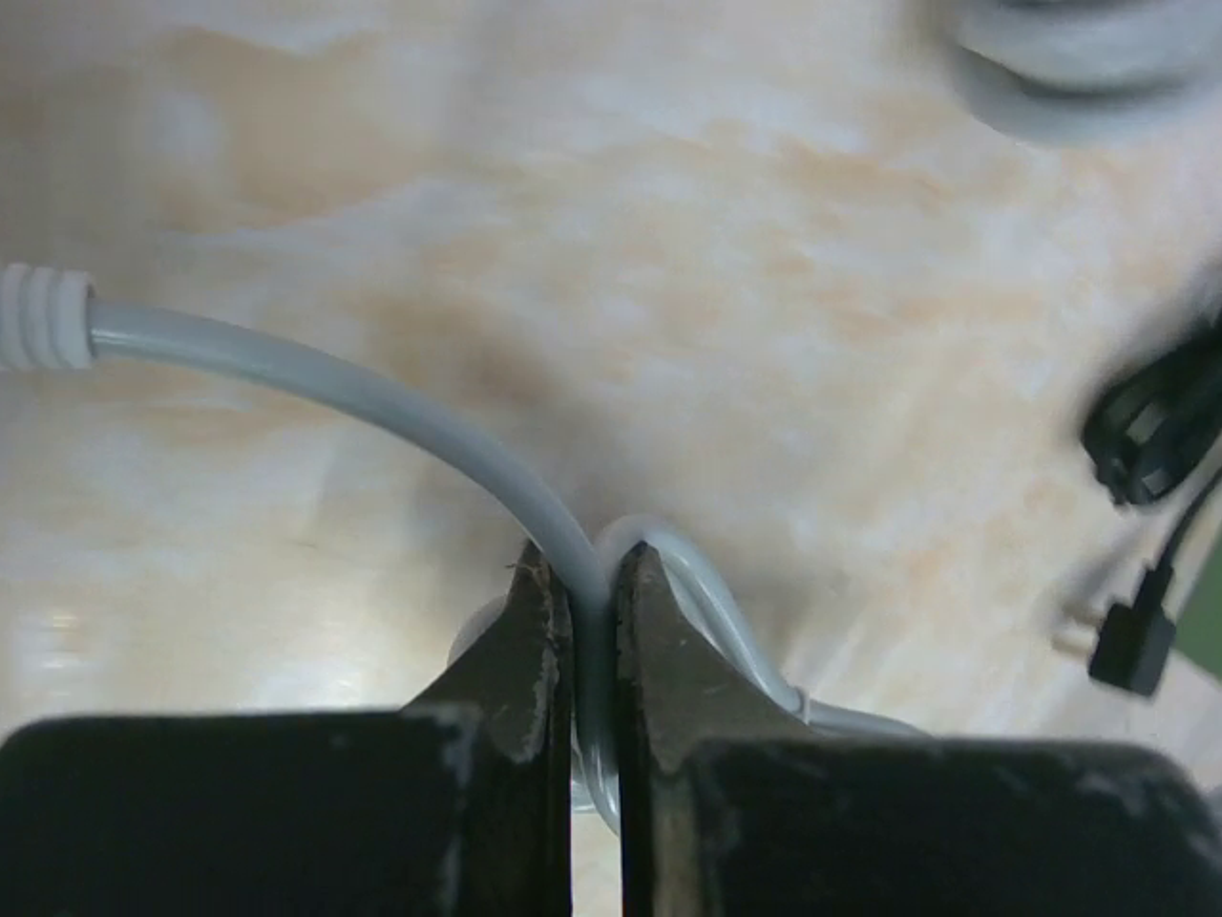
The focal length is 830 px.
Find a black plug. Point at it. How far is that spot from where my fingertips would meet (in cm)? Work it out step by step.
Where the fingertips would meet: at (601, 566), depth ≈ 14.9 cm
Black plug: at (1137, 631), depth ≈ 31.0 cm
Forward = object depth - fingertip depth = 31.0 - 14.9 = 16.1 cm
Right of the fingertips ≈ 20.3 cm
Down from the fingertips ≈ 4.6 cm
Straight-line distance = sqrt(forward^2 + right^2 + down^2) = sqrt(16.1^2 + 20.3^2 + 4.6^2) = 26.3 cm
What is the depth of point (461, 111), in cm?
13.7
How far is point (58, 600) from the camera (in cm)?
15.1
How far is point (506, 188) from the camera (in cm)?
14.8
